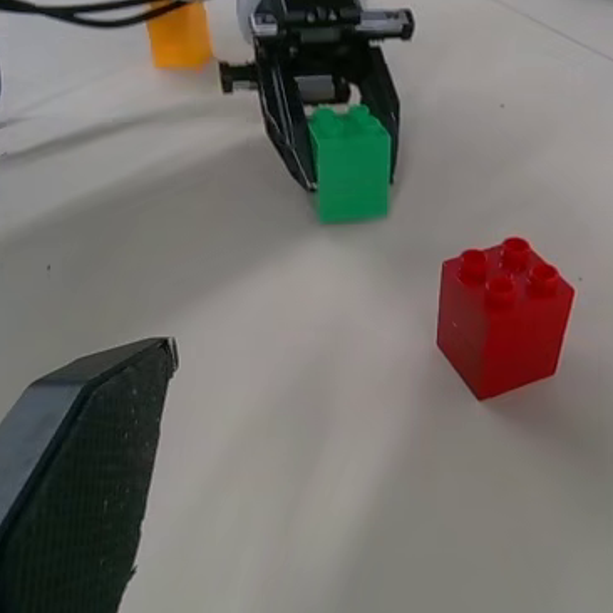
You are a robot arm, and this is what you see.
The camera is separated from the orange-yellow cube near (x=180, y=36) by 42.6 cm.
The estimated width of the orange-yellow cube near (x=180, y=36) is 3.8 cm.
